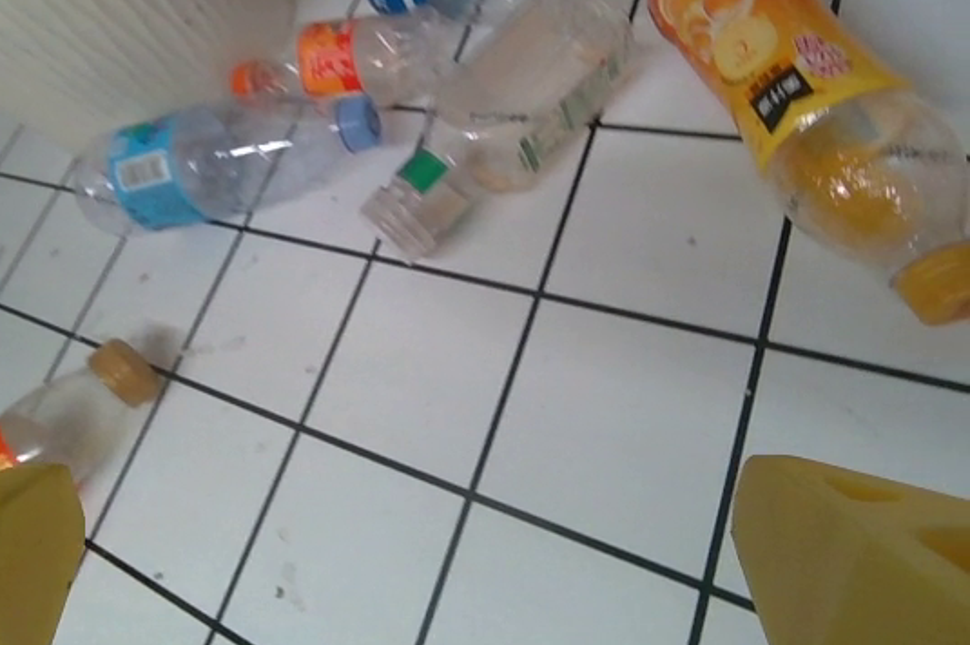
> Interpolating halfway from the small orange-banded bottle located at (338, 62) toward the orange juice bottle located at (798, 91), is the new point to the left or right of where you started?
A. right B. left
A.
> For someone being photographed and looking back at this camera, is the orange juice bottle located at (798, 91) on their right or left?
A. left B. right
A.
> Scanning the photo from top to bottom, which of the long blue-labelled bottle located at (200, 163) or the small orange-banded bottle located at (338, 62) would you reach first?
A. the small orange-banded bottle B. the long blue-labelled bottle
A.
